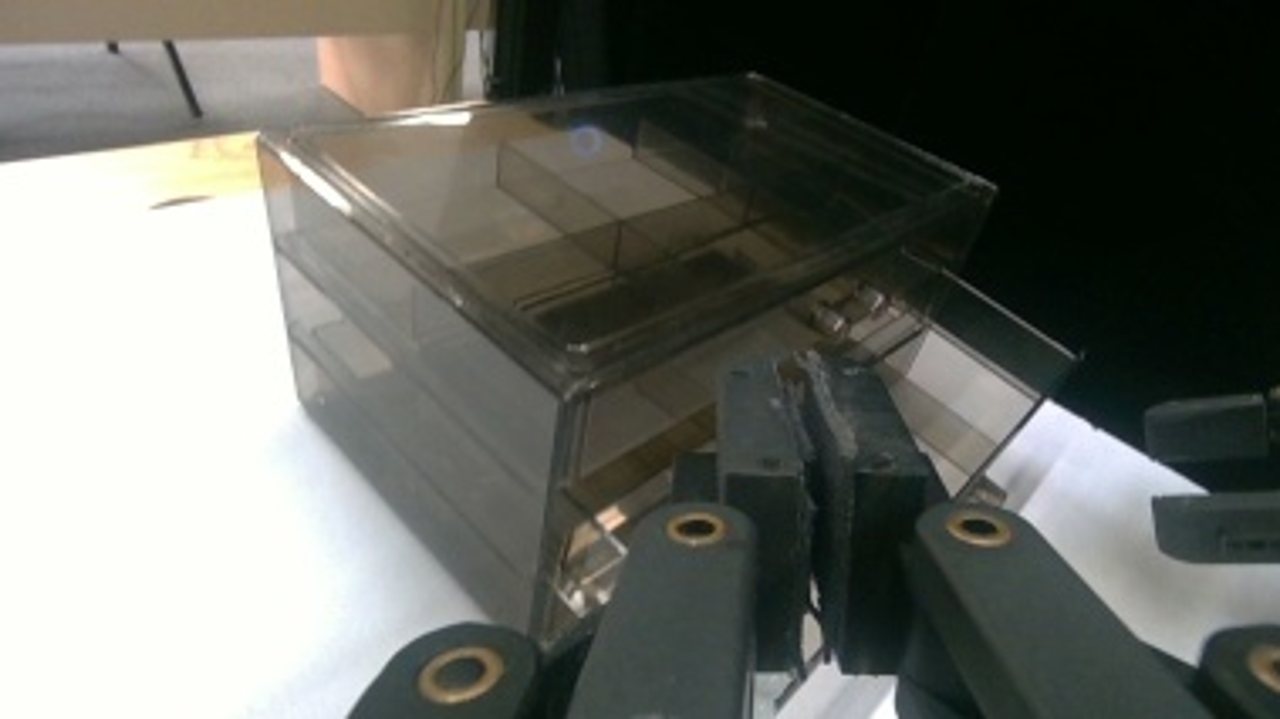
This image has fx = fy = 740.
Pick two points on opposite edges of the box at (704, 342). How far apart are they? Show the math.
True size ≈ 27.5 cm
Opposite edges: (301, 400), (990, 302)
Size in pixels = √((990 - 301)² + (400 - 302)²) = 696 px
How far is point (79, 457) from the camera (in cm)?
23.0
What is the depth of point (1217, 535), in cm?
23.4
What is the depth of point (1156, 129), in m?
0.641
